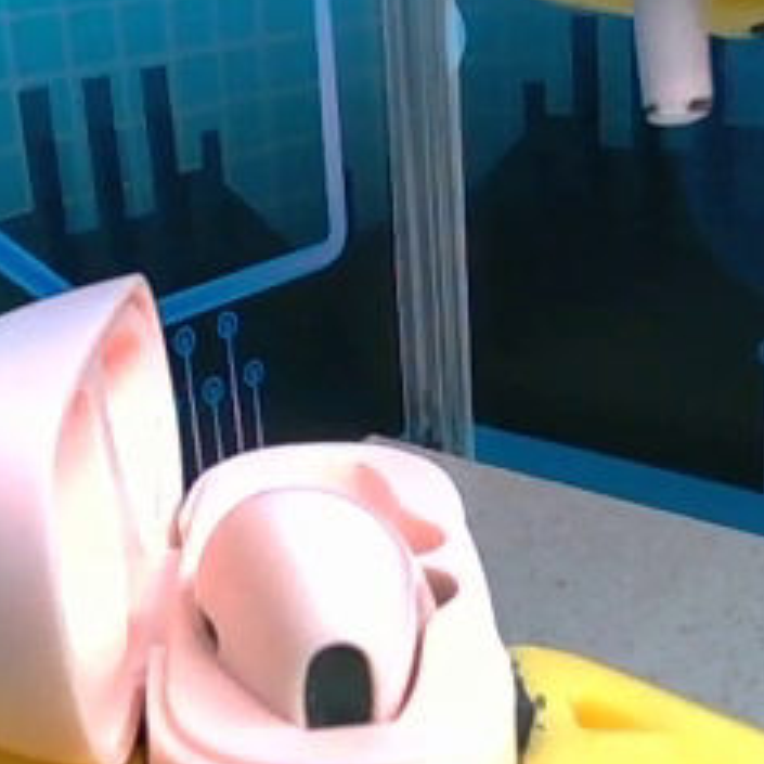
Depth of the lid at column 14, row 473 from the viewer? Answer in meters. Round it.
0.06 m

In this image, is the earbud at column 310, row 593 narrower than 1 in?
yep

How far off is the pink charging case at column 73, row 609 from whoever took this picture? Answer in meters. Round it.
0.06 m

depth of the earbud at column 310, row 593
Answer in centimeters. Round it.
6 cm

